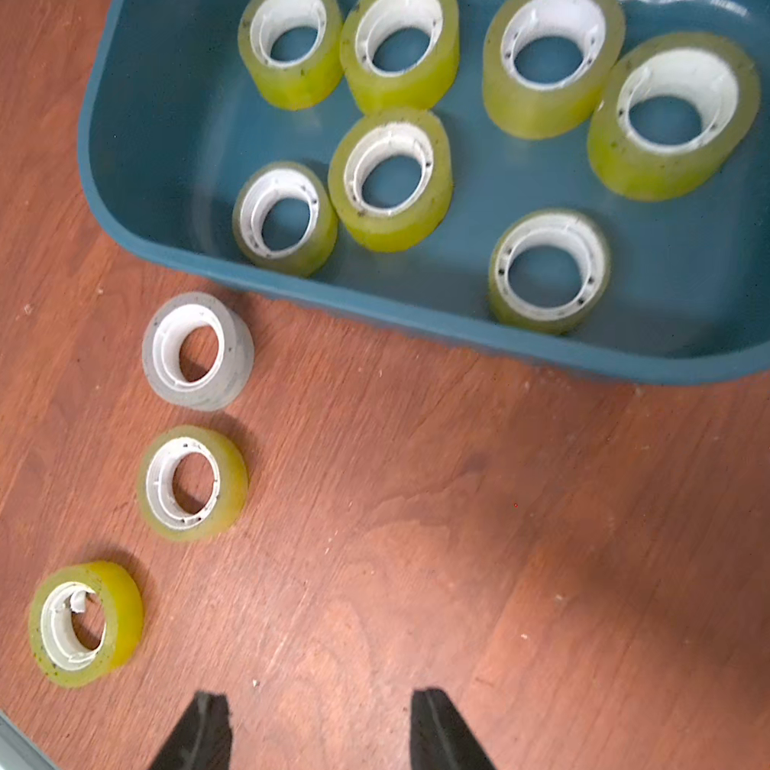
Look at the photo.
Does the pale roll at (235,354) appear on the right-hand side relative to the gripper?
No.

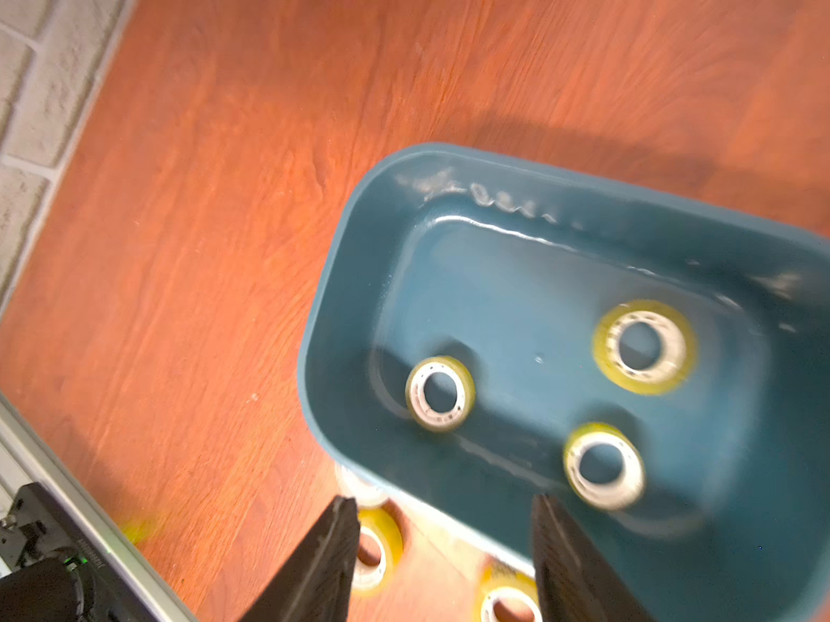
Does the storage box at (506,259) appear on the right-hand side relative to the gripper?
Yes.

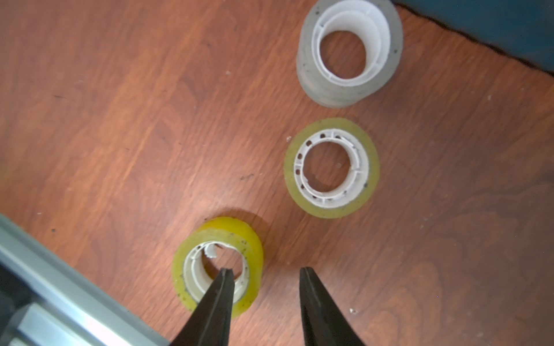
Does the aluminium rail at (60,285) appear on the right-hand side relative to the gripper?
No.

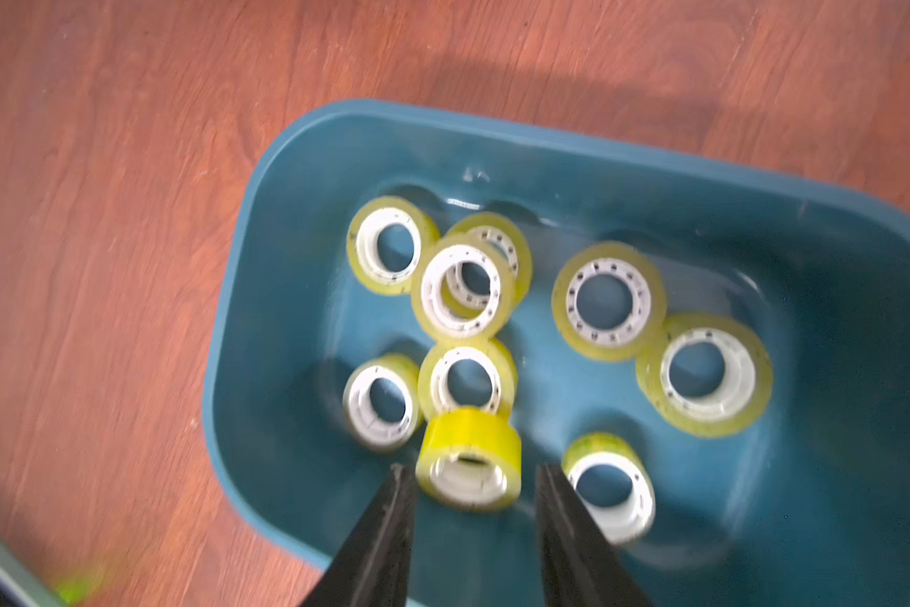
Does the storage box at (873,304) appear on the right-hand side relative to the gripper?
Yes.

